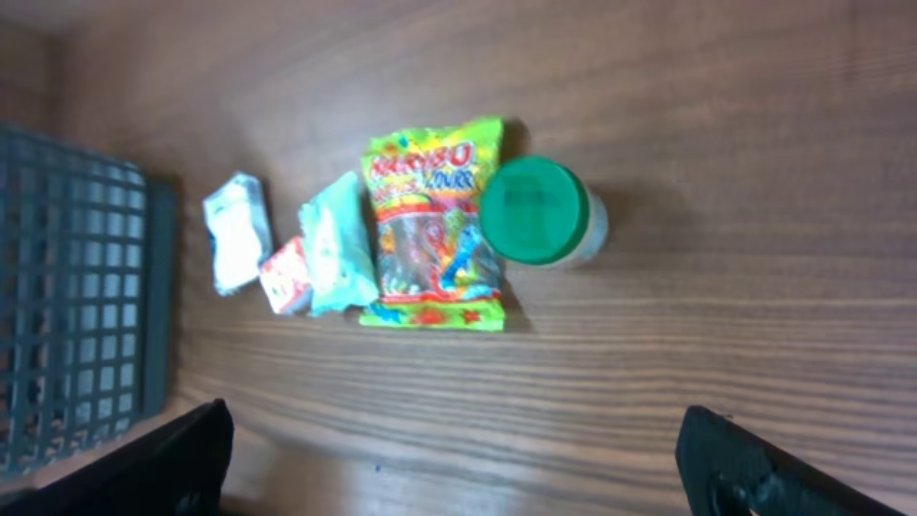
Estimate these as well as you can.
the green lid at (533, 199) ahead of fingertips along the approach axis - 198 mm
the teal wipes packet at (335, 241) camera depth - 420 mm
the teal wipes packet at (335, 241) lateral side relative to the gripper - Left
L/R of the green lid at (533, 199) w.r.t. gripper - Right
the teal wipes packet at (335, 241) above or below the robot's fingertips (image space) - Above
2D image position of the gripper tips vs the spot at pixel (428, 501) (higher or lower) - Higher
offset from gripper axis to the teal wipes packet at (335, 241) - Left 109 mm, then down 91 mm
